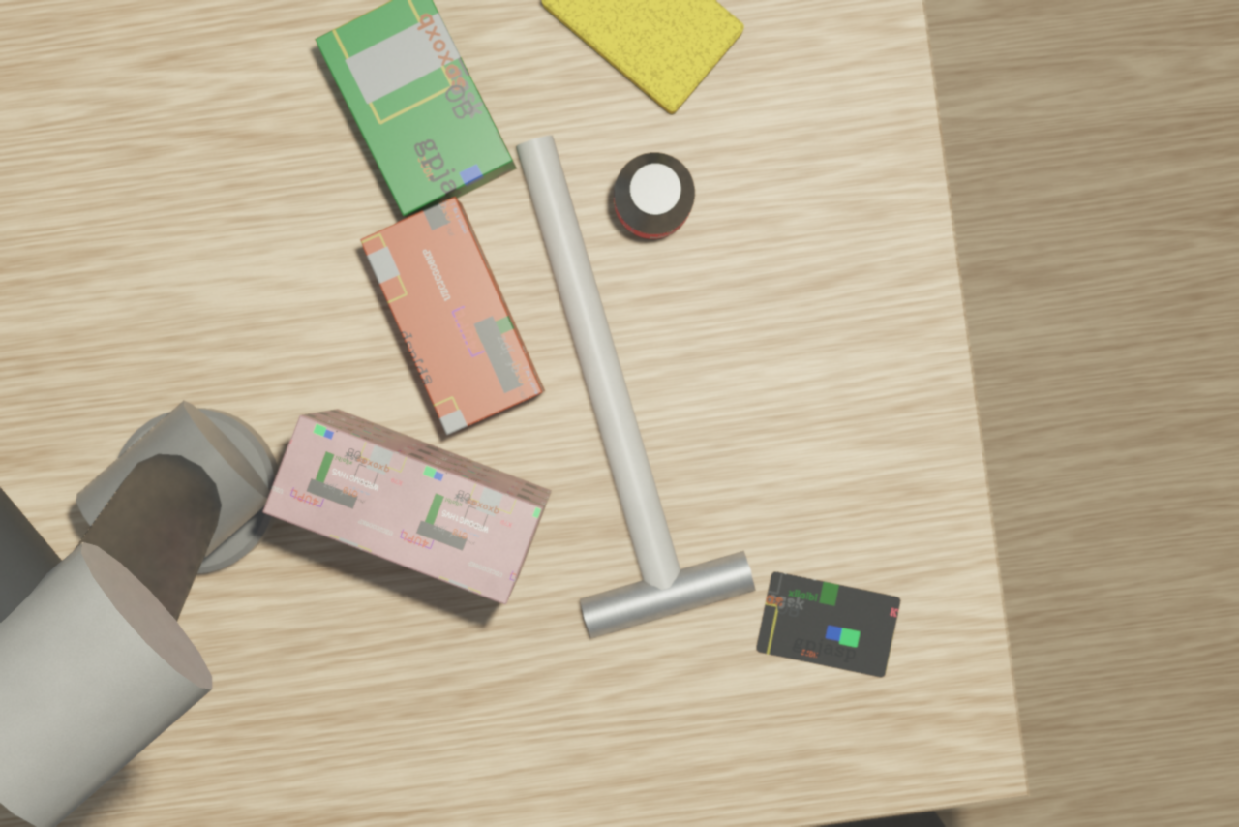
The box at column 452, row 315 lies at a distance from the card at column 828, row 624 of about 1.0 ft.
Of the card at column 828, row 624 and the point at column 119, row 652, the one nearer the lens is the point at column 119, row 652.
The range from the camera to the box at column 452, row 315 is 5.4 ft.
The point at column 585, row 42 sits 5.6 ft from the camera.
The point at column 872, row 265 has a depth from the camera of 5.7 ft.
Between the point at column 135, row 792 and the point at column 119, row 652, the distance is 2.3 ft.
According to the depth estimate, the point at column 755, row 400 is 5.7 ft from the camera.
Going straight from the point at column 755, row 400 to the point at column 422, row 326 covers 0.7 ft.
